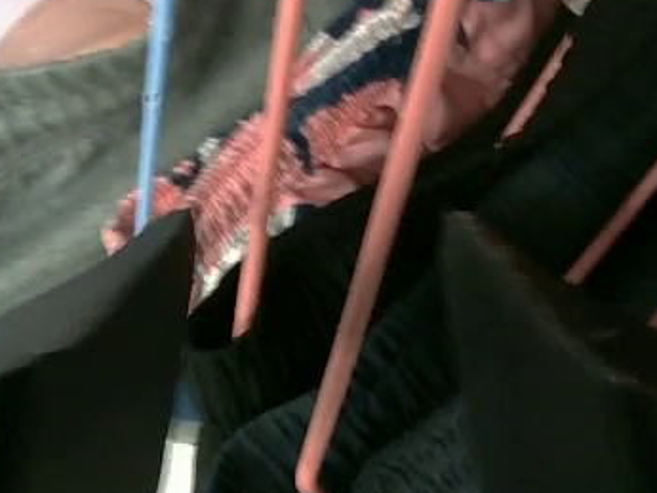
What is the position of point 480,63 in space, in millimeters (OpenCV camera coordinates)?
(45, -55, 215)

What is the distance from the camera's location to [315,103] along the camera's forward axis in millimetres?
226

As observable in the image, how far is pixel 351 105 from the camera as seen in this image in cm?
22.6

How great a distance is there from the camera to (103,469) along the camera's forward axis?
0.302 ft

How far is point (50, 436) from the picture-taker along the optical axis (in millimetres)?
75

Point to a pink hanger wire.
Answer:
(410,151)

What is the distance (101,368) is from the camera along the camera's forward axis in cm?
8.8

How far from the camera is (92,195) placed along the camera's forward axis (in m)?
0.267

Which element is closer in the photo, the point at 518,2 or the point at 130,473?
the point at 130,473

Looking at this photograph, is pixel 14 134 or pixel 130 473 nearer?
pixel 130 473

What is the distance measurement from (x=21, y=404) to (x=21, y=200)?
0.217 metres

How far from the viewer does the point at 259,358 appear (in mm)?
202

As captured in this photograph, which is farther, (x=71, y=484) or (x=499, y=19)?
(x=499, y=19)

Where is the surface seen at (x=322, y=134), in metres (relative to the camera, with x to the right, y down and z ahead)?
(-0.002, -0.037, 0.232)

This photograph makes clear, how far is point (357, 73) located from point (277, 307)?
0.074 m

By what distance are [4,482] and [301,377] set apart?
0.459 ft

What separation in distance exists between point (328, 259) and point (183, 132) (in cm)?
7.0

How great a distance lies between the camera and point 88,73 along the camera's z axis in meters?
0.232
